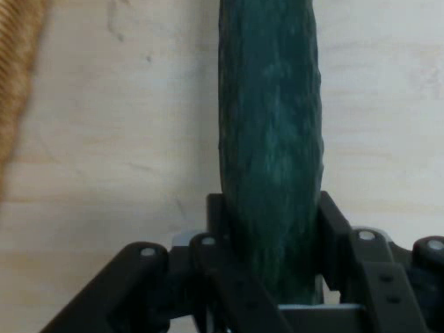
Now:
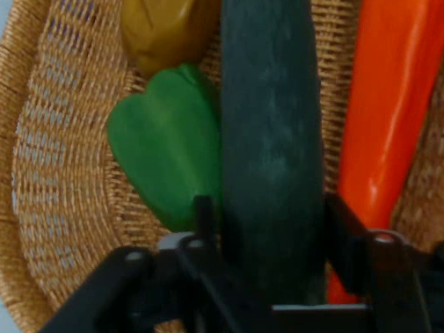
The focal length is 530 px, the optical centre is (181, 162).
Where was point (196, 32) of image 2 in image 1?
out of view
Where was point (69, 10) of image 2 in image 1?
out of view
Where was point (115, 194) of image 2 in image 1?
out of view
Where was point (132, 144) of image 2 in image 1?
out of view
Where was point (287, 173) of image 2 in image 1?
moved
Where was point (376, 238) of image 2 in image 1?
on the gripper
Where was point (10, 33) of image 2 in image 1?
out of view
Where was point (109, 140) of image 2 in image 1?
out of view
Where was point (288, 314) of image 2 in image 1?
on the gripper
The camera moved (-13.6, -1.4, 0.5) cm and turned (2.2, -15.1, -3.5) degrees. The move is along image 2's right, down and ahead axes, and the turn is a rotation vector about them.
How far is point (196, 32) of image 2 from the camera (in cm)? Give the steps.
Same point in image 1: out of view, so can't triangulate
Depth by eye ≈ 29.5 cm
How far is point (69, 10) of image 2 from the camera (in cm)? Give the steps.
Same point in image 1: out of view, so can't triangulate
Depth by eye ≈ 33.1 cm
